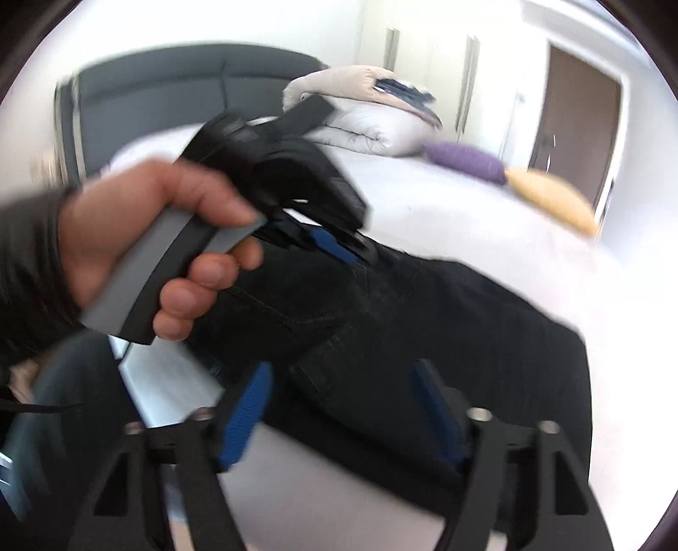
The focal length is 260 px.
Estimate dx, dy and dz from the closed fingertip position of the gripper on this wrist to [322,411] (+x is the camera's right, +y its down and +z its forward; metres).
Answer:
(-0.012, 0.045, 0.040)

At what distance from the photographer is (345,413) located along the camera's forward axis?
166mm

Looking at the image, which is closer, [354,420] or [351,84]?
[354,420]

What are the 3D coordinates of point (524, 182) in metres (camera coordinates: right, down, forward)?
(0.627, -0.377, 0.667)

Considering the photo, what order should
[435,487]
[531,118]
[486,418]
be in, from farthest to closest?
[531,118]
[435,487]
[486,418]

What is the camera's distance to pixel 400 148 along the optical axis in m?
0.838

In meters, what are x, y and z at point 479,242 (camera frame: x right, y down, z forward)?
(0.259, -0.095, 0.429)

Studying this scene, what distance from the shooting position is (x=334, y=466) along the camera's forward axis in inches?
5.79

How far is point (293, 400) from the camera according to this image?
17.5 centimetres

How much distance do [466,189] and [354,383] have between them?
75.6 cm

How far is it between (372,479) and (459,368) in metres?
0.114

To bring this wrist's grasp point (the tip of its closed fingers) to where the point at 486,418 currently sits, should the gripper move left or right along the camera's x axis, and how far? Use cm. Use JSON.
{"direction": "right", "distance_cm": 4.8}

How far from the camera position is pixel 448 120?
1.834 m

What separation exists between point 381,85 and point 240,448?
1.145m

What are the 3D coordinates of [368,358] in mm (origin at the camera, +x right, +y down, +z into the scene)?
(24, 51, 204)

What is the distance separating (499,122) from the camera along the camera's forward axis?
1.621 m

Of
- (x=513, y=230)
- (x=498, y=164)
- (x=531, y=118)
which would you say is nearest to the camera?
(x=513, y=230)

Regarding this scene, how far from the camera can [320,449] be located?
0.505 feet

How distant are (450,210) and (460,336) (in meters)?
0.414

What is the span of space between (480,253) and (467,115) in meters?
2.192

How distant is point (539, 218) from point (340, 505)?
0.896 m

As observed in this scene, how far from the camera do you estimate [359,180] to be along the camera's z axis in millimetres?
632

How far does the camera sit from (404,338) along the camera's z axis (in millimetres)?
223

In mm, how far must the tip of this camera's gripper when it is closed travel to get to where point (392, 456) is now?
79

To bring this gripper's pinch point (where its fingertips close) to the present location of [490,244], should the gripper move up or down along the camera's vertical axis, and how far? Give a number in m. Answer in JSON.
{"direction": "up", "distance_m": 0.128}

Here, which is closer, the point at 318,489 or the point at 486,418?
the point at 486,418

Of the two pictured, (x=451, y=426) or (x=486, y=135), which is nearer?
(x=451, y=426)
